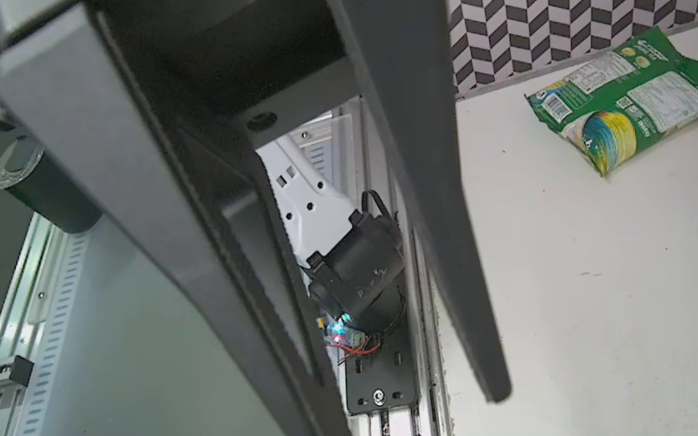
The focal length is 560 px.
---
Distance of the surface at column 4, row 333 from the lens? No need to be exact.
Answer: 73 cm
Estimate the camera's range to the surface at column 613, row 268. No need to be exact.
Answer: 52 cm
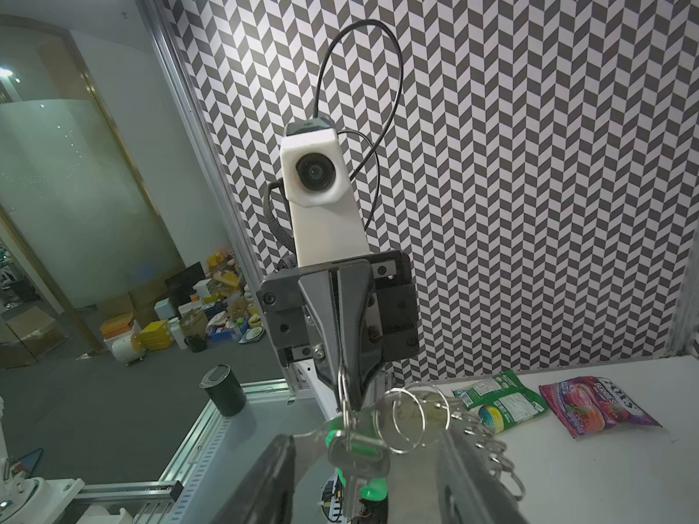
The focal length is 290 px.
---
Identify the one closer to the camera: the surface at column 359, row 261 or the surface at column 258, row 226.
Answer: the surface at column 359, row 261
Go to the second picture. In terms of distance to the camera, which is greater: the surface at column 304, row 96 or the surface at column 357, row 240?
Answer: the surface at column 304, row 96
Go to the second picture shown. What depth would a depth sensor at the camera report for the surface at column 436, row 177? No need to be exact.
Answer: 58 cm
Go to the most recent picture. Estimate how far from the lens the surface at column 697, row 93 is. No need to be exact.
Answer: 50 cm
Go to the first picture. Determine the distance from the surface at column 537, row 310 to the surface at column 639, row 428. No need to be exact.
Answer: 12 cm
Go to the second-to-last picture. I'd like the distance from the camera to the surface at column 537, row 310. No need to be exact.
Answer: 52 cm
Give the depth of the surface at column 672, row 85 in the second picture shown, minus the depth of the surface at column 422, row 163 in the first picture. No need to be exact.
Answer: 41 cm
